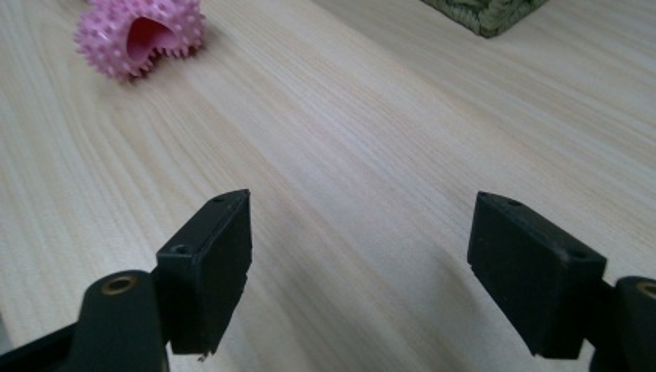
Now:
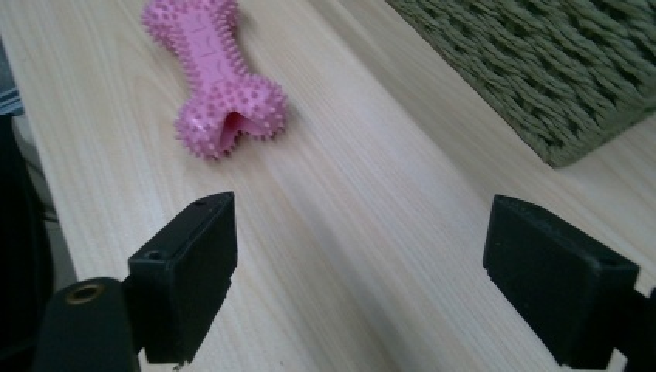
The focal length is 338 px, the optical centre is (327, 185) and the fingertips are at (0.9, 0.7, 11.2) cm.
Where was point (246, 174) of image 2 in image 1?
[168, 92]
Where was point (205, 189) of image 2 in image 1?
[121, 113]
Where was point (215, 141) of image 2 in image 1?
[122, 48]
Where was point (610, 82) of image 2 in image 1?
out of view
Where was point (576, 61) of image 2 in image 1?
out of view
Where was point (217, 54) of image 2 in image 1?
out of view
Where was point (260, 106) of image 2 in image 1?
[167, 5]
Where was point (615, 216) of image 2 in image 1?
[556, 69]
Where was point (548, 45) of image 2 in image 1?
out of view
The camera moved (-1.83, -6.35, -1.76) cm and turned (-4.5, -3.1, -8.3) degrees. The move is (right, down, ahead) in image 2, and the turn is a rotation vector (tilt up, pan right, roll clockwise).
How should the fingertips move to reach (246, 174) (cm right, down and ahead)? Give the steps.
Match in image 1: (168, 92)
Lens distortion: small
With the camera's turn undone = (168, 92) rotated by (4.5, 3.1, 8.3) degrees = (203, 44)
Disparity in y = 44 - 174 = -130 px
Pixels from centre = 44 - 185 = -141 px
Depth = (focal length * move down - pixels from centre * move ahead) / disparity = (338 * (-6.35) - (-141) * (-1.76)) / (-130) = (-2146.3 - 248.16) / (-130) = -2394.46 / (-130) = 18.4 cm
Right of the camera = (x - centre x) * depth / focal length = (246 - 327) * 18.4 / 338 = -4.4 cm
Down from the camera = (y - centre y) * depth / focal length = (174 - 185) * 18.4 / 338 = -0.6 cm
From the fingertips = (right, down, depth) - fingertips = (-4.4, -0.6, 18.4) - (0.9, 0.7, 11.2) = (-5.3, -1.3, 7.2) cm
Between the fingers? no
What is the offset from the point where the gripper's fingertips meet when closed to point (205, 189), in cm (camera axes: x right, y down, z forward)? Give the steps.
Match in image 1: (121, 113)
Lens distortion: small
With the camera's turn undone = (121, 113) rotated by (4.5, 3.1, 8.3) degrees = (155, 60)
Disparity in y = 60 - 189 = -129 px
Pixels from centre = 60 - 185 = -125 px
Depth = (focal length * move down - pixels from centre * move ahead) / disparity = (338 * (-6.35) - (-125) * (-1.76)) / (-129) = (-2146.3 - 220) / (-129) = -2366.3 / (-129) = 18.3 cm
Right of the camera = (x - centre x) * depth / focal length = (205 - 327) * 18.3 / 338 = -6.6 cm
Down from the camera = (y - centre y) * depth / focal length = (189 - 185) * 18.3 / 338 = 0.2 cm
From the fingertips = (right, down, depth) - fingertips = (-6.6, 0.2, 18.3) - (0.9, 0.7, 11.2) = (-7.5, -0.5, 7.1) cm
Between the fingers? no
